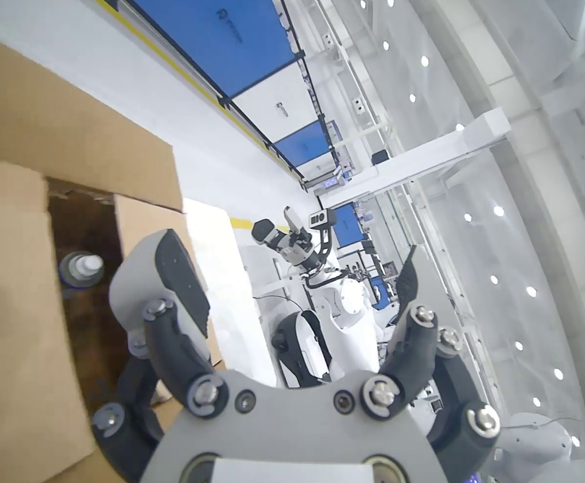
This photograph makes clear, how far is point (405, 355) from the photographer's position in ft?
0.22

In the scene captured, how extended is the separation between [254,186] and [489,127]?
16.766 feet

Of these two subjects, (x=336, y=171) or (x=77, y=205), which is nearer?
(x=77, y=205)

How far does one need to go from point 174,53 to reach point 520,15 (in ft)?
18.23

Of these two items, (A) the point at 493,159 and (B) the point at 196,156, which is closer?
(B) the point at 196,156

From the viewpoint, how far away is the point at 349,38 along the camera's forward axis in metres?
5.67

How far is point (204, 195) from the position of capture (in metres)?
1.95

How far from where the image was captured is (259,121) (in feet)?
11.45

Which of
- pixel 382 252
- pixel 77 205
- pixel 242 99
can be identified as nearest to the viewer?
pixel 77 205

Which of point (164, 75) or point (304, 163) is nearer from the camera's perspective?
point (164, 75)

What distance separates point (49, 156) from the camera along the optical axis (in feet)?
0.69

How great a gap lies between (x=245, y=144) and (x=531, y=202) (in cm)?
595.7

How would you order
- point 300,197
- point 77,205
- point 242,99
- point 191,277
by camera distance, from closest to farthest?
point 191,277
point 77,205
point 242,99
point 300,197

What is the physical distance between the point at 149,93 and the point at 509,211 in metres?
6.87

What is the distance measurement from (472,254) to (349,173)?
3956 mm

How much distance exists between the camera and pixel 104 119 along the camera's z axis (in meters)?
0.27

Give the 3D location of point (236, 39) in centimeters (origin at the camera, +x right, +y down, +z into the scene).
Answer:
(-54.4, -196.4, 215.7)

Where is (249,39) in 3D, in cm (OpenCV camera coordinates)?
(-42.8, -199.7, 220.2)

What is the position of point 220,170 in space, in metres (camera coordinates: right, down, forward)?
(-0.726, -0.720, 2.346)

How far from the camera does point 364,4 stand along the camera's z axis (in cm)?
535.2

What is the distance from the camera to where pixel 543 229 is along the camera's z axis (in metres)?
4.54

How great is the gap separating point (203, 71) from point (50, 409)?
3.06 meters

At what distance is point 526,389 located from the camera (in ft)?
17.03
